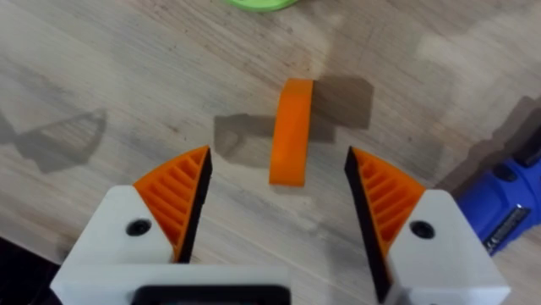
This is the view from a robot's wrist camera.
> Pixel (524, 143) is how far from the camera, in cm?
About 23.0 cm from the camera.
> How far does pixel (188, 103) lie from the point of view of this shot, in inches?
The camera is 10.0 in from pixel (188, 103).
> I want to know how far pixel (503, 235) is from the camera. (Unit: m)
Around 0.227 m.
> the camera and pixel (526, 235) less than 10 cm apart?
no
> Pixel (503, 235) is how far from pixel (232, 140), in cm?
It's about 22.0 cm.
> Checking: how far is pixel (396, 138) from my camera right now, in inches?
Estimated at 9.7 in.
